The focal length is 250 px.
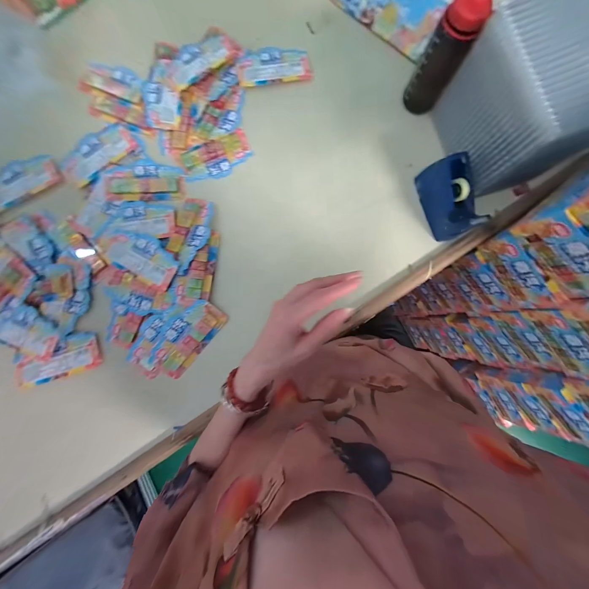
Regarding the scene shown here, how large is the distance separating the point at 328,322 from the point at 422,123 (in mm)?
513

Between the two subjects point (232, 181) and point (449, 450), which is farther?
point (232, 181)

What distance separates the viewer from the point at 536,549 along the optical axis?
0.407 ft

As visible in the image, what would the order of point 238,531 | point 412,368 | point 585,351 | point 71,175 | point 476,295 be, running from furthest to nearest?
point 476,295
point 71,175
point 585,351
point 412,368
point 238,531

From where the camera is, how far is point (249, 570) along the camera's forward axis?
15.2 centimetres

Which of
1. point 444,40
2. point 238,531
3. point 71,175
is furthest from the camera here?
point 71,175

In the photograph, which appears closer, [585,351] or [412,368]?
[412,368]

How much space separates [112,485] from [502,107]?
0.859 m

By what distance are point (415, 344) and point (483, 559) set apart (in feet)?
3.359

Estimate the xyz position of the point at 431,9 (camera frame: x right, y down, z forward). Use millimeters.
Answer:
(260, -539, 478)

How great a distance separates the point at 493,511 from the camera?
14.0 centimetres

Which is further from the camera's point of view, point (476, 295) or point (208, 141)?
point (476, 295)

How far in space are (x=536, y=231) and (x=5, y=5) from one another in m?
0.987

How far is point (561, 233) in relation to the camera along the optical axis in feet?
1.220

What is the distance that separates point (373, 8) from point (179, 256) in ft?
2.061

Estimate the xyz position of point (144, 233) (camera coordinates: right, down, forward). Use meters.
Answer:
(-0.285, -0.116, 0.479)

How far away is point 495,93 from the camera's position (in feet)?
1.233

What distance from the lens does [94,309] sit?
475mm

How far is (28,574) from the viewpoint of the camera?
0.740 meters

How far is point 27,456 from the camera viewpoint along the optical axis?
1.509 ft

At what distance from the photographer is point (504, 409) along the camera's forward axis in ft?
2.349

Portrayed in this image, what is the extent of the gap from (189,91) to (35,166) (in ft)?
1.070

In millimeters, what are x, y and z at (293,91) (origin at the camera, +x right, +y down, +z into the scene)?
(-1, -418, 521)
